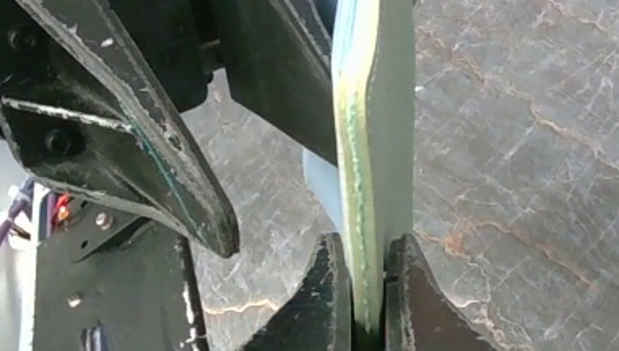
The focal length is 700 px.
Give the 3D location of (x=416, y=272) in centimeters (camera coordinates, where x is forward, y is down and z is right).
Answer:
(11.8, 1.6, 1.8)

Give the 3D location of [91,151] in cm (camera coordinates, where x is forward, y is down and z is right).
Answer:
(19.8, -0.6, -5.9)

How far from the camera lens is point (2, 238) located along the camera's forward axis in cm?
54.2

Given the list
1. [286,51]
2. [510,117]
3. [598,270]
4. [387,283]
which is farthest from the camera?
[510,117]

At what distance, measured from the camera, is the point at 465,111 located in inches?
13.88

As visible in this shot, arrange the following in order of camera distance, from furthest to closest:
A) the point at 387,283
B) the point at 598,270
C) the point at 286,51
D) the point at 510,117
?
the point at 510,117
the point at 598,270
the point at 286,51
the point at 387,283

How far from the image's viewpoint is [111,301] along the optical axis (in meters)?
0.428

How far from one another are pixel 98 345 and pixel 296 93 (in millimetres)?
272

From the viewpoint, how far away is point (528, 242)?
0.289m

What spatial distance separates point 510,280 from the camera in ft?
0.932

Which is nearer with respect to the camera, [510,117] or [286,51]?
[286,51]

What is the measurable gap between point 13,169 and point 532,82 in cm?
45.1

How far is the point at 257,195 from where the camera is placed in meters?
0.411

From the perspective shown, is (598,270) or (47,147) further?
(598,270)

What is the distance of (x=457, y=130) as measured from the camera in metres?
0.348

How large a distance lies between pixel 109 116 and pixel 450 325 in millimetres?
111

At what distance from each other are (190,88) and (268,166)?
0.647 ft

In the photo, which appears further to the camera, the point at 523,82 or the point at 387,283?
the point at 523,82

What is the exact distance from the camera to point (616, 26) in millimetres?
326

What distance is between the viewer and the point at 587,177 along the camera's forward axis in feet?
0.951

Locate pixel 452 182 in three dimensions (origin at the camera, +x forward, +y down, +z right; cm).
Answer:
(33.2, 0.3, 6.9)

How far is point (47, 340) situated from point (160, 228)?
0.093 metres

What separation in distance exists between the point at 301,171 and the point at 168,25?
196 millimetres
